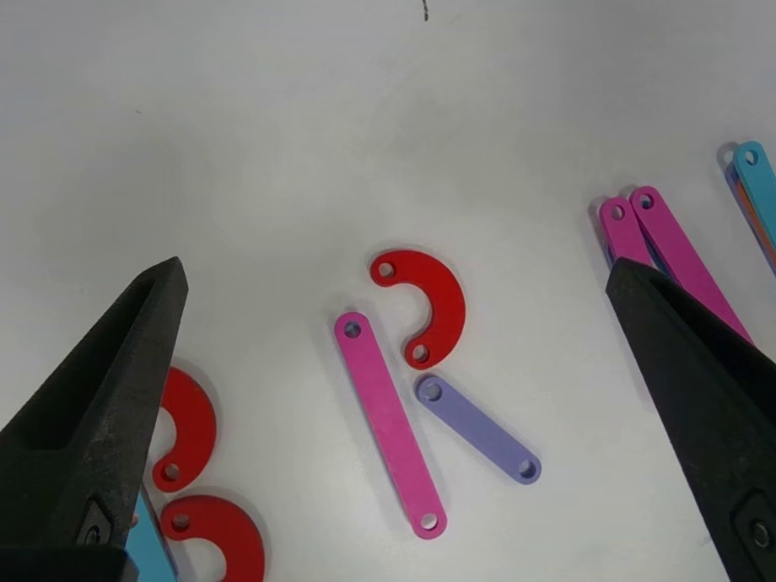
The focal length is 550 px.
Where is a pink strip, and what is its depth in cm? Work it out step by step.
Position in the image: (407, 469)
Edges: (345, 313), (434, 536)
Size in pixels = sqrt((434 - 345)^2 + (536 - 313)^2) = 240 px
Real size ≈ 13.1 cm
Distance from the camera = focal length * real size / size in pixels = 550 * 13.1 / 240 = 30.0 cm
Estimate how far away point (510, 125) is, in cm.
32.6
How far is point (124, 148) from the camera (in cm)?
30.0
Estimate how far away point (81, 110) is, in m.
0.30
